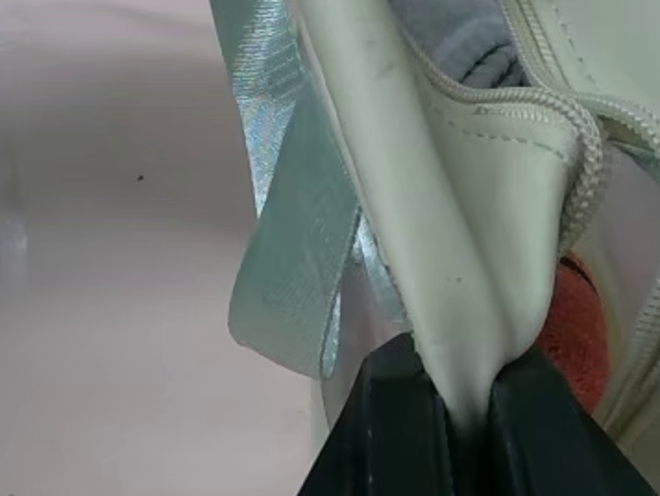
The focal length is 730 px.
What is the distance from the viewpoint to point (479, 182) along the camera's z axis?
91mm

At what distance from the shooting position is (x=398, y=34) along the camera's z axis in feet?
0.276

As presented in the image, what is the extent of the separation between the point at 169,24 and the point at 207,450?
0.642 feet

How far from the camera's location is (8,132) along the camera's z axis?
0.303 meters

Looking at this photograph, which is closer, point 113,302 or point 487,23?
point 487,23

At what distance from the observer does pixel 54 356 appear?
0.812 feet

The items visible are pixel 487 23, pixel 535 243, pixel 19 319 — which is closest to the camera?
pixel 535 243

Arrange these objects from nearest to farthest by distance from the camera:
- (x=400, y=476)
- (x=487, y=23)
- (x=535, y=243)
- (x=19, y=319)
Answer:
(x=400, y=476) → (x=535, y=243) → (x=487, y=23) → (x=19, y=319)

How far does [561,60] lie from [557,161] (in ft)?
0.135

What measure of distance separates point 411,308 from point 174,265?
0.649ft

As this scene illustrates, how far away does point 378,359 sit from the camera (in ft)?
0.260

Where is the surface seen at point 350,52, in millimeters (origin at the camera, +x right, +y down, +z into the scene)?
(2, -22, 82)

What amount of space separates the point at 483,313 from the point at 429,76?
3.6cm

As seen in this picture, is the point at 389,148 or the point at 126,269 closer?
the point at 389,148

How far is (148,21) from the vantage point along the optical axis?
33.4 centimetres

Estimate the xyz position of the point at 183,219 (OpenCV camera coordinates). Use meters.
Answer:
(-0.053, -0.010, 0.273)

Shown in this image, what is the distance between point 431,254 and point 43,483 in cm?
19.2

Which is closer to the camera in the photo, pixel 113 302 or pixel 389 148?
pixel 389 148

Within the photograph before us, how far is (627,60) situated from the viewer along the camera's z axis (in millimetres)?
117

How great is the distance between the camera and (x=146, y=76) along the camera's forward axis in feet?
1.032

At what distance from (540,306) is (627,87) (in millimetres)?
55

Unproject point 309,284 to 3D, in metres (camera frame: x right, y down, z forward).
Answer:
(-0.004, 0.007, 0.149)

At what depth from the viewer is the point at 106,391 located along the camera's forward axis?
23.9cm
